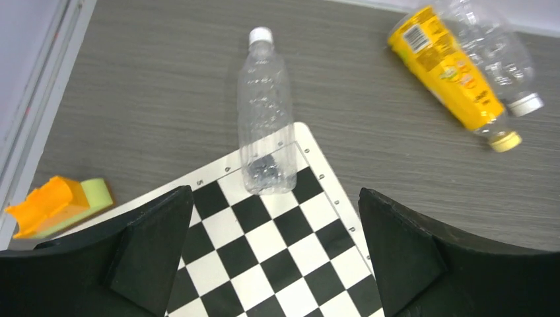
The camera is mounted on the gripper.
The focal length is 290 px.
**Question:** The white cap at [522, 107] should sit in the middle of the final image. Trimming is not allowed, only adding canvas: which side, right or left?
**Answer:** right

**Question:** To keep a tool well away from the bottle at [265, 119], on which side of the white cap at [522, 107] should it wait, right or left in the image?
**Answer:** right

